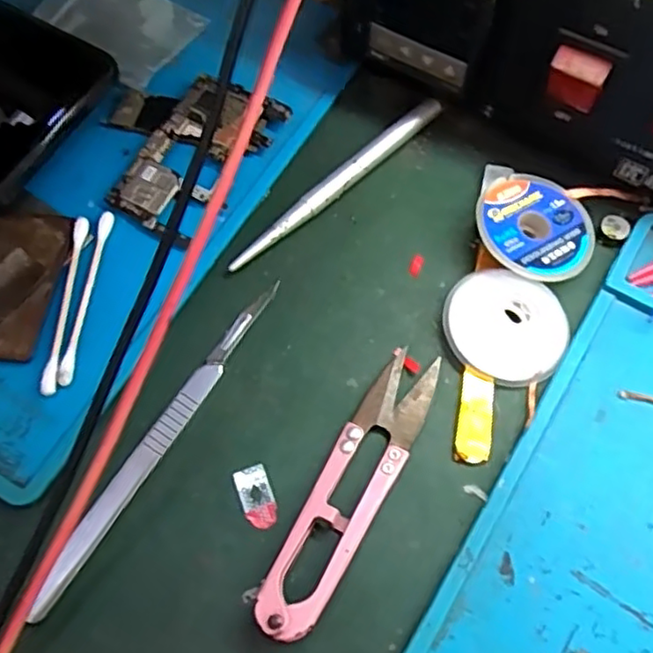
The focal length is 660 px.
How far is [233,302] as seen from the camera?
0.815 ft

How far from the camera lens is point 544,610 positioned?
0.200 metres

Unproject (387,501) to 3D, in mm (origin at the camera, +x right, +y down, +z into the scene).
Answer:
(20, 57, 216)

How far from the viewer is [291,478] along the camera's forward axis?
0.724 feet

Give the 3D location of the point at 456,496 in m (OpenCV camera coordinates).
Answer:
(0.043, 0.056, 0.218)

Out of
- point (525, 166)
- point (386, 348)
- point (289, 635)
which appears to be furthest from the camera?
point (525, 166)

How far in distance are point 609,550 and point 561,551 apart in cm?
1.5

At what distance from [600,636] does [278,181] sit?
0.198m

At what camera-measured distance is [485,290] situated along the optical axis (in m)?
0.239

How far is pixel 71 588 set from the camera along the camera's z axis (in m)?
0.206

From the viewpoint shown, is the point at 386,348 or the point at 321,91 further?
the point at 321,91

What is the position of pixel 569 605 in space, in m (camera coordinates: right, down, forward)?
(0.074, 0.084, 0.200)

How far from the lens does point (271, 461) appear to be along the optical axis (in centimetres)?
22.3

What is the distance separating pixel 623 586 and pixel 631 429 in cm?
5.1

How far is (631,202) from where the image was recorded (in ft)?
0.852

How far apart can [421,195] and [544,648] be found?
0.165 metres

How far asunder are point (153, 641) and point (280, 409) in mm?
81

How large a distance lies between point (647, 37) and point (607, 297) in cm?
8.8

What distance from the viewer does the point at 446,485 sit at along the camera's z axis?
21.9cm

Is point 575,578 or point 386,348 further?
point 386,348

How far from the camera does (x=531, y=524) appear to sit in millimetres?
211

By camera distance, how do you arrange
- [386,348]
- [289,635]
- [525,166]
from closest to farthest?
[289,635], [386,348], [525,166]

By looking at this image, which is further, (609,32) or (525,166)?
(525,166)
